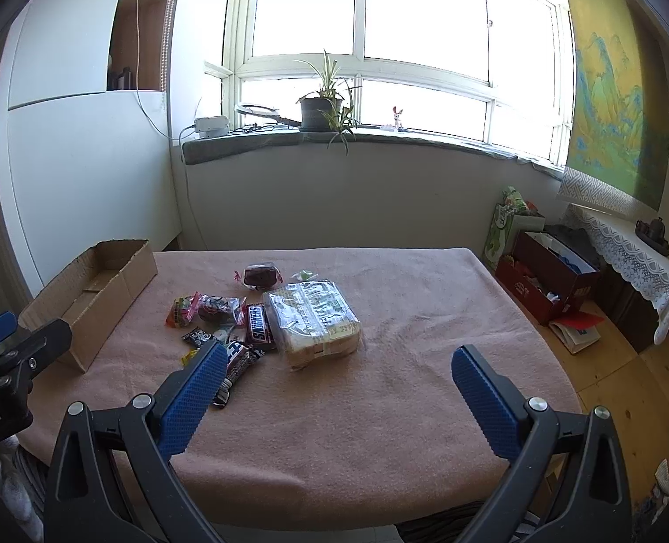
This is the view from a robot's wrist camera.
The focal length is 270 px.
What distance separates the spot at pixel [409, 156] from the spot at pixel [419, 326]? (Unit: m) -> 0.656 meters.
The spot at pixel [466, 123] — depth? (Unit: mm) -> 1408 millimeters.
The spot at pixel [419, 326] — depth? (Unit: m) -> 0.323 meters.
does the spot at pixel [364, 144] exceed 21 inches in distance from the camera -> Yes.
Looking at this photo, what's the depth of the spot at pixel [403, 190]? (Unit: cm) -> 84.8 centimeters.
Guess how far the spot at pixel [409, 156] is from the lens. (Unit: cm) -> 79.4 centimeters.
